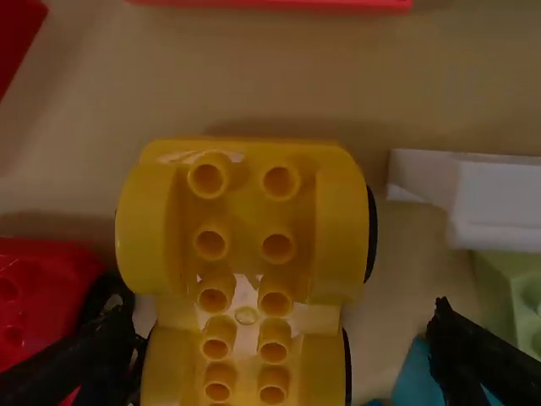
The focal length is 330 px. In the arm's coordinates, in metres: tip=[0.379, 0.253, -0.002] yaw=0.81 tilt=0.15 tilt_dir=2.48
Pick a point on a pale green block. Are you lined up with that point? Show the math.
Pale green block: pixel (508, 277)
Spot straight below the gripper: (279, 326)
Error right in the image ≈ 0.063 m
Error up in the image ≈ 0.016 m
Image right, in the arm's axes = (cos(yaw), sin(yaw)) = (cos(0.81), sin(0.81)) = (0.689, 0.724)
Image up, in the arm's axes = (-sin(yaw), cos(yaw)) = (-0.724, 0.689)
Move = error right × image right + error up × image up = 0.063 × (0.689, 0.724) + 0.016 × (-0.724, 0.689) = (0.032, 0.057) m
New position = tip + move = (0.379, 0.253) + (0.032, 0.057) = (0.411, 0.310) m
Distance to move = √(0.032² + 0.057²) = 0.065 m
Lined up (within 0.02 m)? 0.065 ≥ 0.02, so no
